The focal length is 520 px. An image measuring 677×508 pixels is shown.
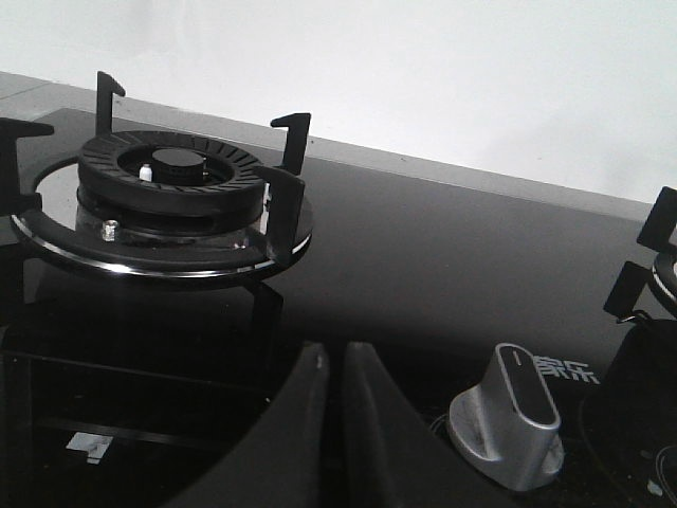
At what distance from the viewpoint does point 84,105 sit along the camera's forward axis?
0.51 meters

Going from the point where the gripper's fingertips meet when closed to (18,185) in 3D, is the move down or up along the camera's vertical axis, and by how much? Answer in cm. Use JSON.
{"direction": "up", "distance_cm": 5.7}

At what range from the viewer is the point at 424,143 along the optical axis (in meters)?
0.59

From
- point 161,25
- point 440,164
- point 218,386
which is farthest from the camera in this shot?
point 440,164

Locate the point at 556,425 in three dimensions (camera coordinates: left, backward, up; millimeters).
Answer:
(-69, -168, -62)

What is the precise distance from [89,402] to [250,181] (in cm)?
16.2

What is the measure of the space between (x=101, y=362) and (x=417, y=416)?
16.1 cm

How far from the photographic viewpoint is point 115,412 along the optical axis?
0.18m

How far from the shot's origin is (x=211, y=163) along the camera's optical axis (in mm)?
360

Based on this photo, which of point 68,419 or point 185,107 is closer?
point 68,419

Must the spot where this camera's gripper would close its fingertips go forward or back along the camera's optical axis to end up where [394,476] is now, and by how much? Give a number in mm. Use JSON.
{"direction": "back", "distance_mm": 50}

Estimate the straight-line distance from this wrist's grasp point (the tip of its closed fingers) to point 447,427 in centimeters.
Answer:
9.4

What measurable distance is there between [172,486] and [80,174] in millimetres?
198

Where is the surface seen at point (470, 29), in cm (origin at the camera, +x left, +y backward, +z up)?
(-13.5, -54.4, 21.1)

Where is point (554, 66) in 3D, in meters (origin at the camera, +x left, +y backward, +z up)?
(-0.229, -0.559, 0.177)

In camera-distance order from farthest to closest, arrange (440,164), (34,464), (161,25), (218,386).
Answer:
(440,164) → (161,25) → (218,386) → (34,464)

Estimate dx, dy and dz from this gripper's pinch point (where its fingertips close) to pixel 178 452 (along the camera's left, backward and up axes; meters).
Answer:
(0.053, -0.059, -0.040)

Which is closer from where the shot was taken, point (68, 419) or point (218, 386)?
point (68, 419)

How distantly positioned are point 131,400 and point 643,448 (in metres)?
0.21

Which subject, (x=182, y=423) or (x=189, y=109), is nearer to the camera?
(x=182, y=423)

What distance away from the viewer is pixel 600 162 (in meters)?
0.60

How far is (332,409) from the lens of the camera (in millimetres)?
208

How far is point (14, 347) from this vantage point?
20.3cm

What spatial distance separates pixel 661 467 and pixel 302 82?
18.41 inches

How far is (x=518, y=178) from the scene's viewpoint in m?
0.60

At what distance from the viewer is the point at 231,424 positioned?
0.623 ft

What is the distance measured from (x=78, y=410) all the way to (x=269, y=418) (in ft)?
0.44
